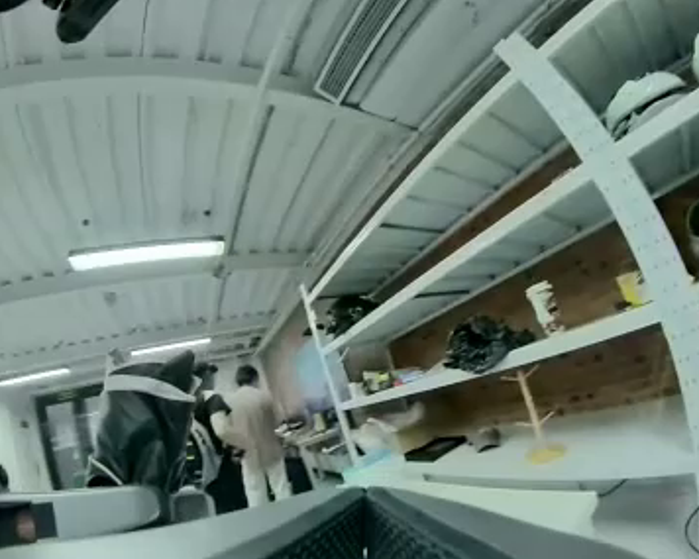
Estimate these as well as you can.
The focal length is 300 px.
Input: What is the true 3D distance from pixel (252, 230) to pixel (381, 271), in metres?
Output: Roughly 1.547m.
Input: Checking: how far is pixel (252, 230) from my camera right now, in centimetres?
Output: The camera is 303.7cm from pixel (252, 230).
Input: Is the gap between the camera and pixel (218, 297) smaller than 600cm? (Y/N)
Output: Y
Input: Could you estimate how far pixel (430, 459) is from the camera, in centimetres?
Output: Roughly 126.3cm from the viewpoint.
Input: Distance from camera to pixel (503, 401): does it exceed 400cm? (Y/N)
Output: N
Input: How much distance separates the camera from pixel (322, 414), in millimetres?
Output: Looks like 3242mm.
